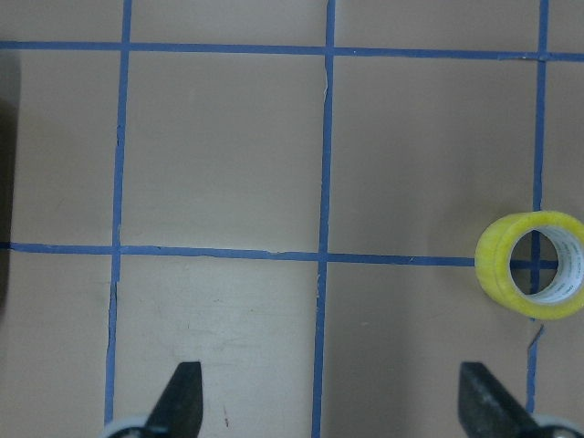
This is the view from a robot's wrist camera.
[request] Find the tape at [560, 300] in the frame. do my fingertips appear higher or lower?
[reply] lower
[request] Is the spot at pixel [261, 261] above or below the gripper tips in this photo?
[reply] above
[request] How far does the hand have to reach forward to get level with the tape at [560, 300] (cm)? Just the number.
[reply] 27.1
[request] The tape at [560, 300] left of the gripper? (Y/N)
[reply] N
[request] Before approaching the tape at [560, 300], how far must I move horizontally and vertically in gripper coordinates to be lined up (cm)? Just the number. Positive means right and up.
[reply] (25.9, -5.5)
